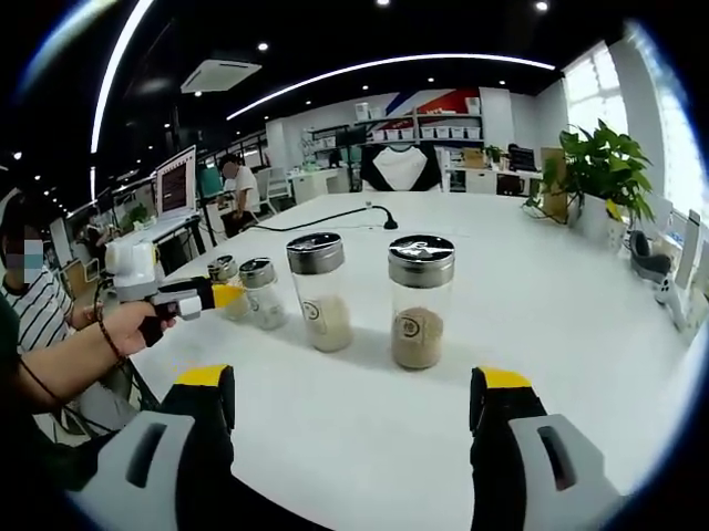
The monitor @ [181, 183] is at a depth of 64 centimeters.
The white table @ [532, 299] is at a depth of 27 centimeters.
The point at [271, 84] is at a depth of 330 centimeters.
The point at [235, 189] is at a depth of 214 centimeters.
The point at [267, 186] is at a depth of 247 centimeters.
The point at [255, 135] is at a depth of 536 centimeters.
